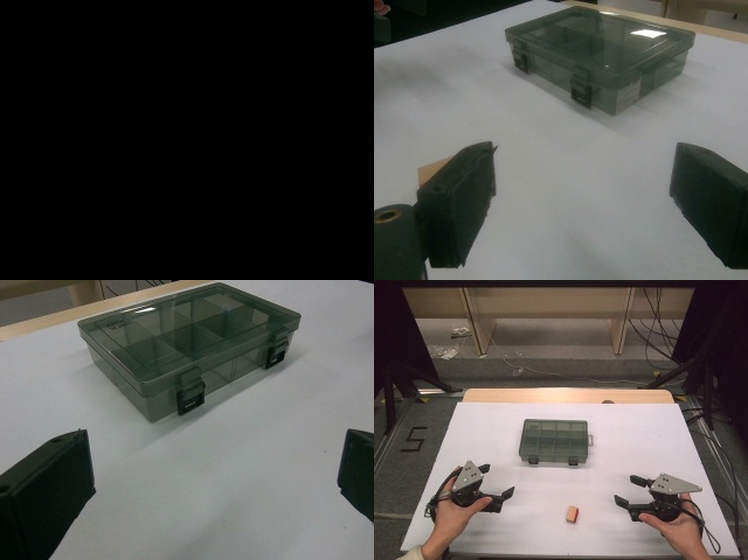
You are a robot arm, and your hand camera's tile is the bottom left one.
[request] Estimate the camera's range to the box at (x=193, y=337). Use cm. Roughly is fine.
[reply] Looks like 27 centimetres.
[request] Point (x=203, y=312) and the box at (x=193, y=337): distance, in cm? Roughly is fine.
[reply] Approximately 7 centimetres.
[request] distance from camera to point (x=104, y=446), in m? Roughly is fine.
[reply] The camera is 0.21 metres from point (x=104, y=446).
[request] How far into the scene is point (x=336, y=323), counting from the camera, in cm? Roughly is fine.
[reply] I'd estimate 37 centimetres.
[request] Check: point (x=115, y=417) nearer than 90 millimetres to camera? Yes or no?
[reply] no
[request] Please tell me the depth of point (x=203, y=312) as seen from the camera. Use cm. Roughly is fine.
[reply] Approximately 32 centimetres.
